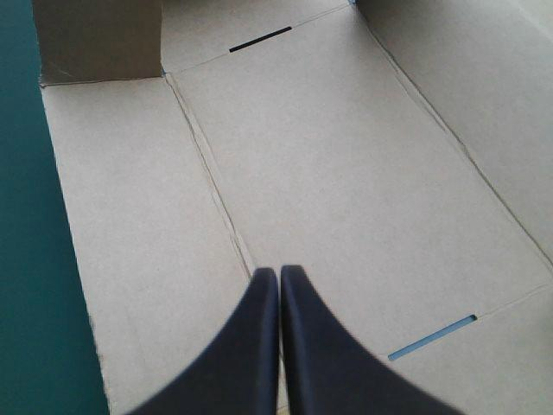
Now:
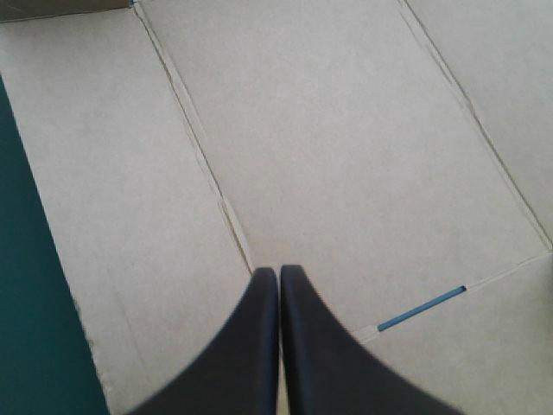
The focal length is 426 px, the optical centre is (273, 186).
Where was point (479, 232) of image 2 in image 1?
[484, 262]
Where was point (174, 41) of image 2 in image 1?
[199, 100]
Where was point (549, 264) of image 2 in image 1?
out of view
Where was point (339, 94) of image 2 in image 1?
[342, 141]
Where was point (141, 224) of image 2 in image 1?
[158, 253]
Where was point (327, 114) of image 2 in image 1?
[333, 157]
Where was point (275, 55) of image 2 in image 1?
[285, 110]
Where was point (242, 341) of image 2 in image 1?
on the gripper
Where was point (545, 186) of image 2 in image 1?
[545, 220]
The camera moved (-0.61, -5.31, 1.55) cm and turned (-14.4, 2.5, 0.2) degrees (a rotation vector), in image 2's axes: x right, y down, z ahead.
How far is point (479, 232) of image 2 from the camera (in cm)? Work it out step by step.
Same point in image 1: (484, 262)
Lens distortion: small
Corrected for the turn = (484, 262) rotated by (14.4, -2.5, -0.2) degrees = (459, 153)
Shift in y = 153 − 232 = -79 px
Pixels from centre = 153 − 186 = -33 px
Depth = (focal length × move down − pixels from centre × move ahead) / shift = (426 × (-5.31) − (-33) × 1.55) / (-79) = (-2262.06 − (-51.15)) / (-79) = -2210.91 / (-79) = 28.0 cm
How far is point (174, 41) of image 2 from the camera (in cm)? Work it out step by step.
Same point in image 1: (199, 100)
Lens distortion: small
Corrected for the turn = (199, 100) rotated by (14.4, -2.5, -0.2) degrees = (172, -21)
Shift in y = -21 − 41 = -62 px
Pixels from centre = -21 − 186 = -207 px
Depth = (focal length × move down − pixels from centre × move ahead) / shift = (426 × (-5.31) − (-207) × 1.55) / (-62) = (-2262.06 − (-320.85)) / (-62) = -1941.21 / (-62) = 31.3 cm
